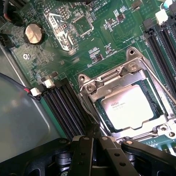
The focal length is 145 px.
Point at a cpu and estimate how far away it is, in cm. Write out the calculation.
Location: (129, 107)
Edge pixels: (109, 119), (147, 100)
Size in the image = √((147 - 109)² + (119 - 100)²) = 42 px
Actual size ≈ 4.3 cm
Depth = focal length × actual size / size in the image = 145 × 4.3 / 42 = 14.8 cm
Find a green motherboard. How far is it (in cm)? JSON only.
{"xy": [85, 58], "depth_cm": 15.1}
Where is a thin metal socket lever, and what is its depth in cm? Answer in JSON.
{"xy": [173, 98], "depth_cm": 13.3}
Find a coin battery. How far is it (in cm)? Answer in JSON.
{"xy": [34, 33], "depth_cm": 15.2}
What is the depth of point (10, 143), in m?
0.12
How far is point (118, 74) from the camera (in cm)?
14.0
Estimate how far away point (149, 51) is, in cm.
13.3
